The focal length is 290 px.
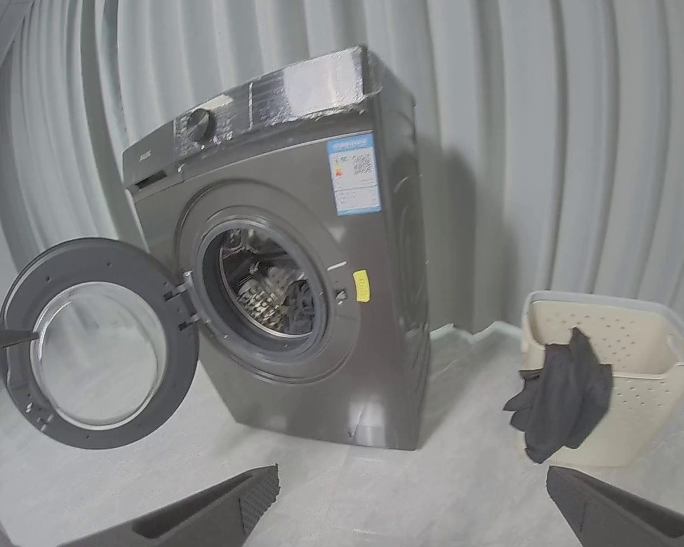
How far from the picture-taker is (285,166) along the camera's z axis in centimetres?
46.0

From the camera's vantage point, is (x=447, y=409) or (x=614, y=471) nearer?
(x=614, y=471)

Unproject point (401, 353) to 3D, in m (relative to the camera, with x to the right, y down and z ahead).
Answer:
(0.110, 0.150, 0.522)

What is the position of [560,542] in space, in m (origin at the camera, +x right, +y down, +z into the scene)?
(0.419, 0.539, 0.310)

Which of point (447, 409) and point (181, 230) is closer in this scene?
point (181, 230)

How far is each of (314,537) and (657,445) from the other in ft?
3.068

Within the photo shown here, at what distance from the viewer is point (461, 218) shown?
0.939 m

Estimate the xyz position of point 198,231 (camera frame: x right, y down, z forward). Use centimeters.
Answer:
(-30.3, -9.4, 60.1)

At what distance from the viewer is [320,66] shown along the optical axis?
38.2cm

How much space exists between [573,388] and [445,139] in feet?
2.750

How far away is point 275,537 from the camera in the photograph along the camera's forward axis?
506 mm

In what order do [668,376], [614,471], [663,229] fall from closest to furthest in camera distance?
[668,376]
[614,471]
[663,229]

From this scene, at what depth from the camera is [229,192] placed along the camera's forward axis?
530 millimetres

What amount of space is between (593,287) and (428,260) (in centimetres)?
66.1

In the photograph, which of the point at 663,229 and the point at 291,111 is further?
the point at 663,229

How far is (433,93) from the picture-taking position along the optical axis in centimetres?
84.6

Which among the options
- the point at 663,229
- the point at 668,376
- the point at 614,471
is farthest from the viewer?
the point at 663,229

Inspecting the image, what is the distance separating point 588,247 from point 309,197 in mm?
932

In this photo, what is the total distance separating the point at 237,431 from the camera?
0.860 meters

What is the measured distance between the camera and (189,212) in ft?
1.925

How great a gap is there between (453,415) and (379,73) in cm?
83.0

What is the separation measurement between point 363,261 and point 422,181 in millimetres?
574

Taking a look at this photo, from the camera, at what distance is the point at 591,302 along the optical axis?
539mm
